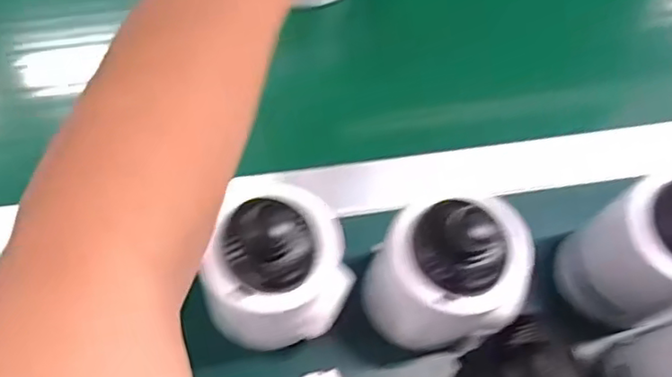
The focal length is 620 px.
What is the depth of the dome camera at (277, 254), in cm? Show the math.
Edges: (271, 177), (271, 351)
Real span ≈ 10.2 cm
Span in pixels = 351 - 177 = 174 px
Depth = focal length · real span / span in pixels = 620 · 10.2 / 174 = 36.3 cm
